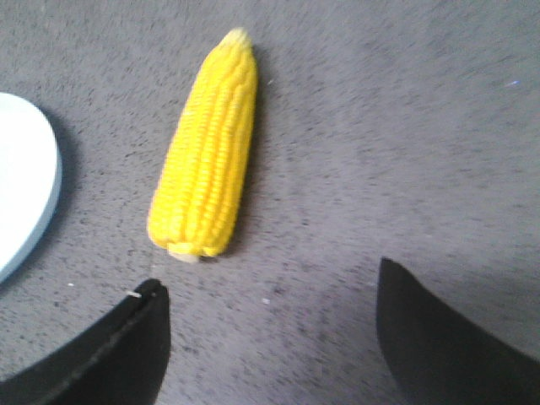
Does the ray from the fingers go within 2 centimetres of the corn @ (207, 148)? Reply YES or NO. NO
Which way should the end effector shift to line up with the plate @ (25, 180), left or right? Left, that's it.
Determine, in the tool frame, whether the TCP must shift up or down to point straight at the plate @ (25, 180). You'd move down.
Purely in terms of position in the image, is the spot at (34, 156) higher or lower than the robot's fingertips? The spot at (34, 156) is higher in the image.
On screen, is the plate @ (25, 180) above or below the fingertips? The plate @ (25, 180) appears above the fingertips in the image.
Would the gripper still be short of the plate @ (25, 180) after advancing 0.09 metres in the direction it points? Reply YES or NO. YES
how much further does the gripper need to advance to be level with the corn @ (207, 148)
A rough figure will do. About 15 centimetres.
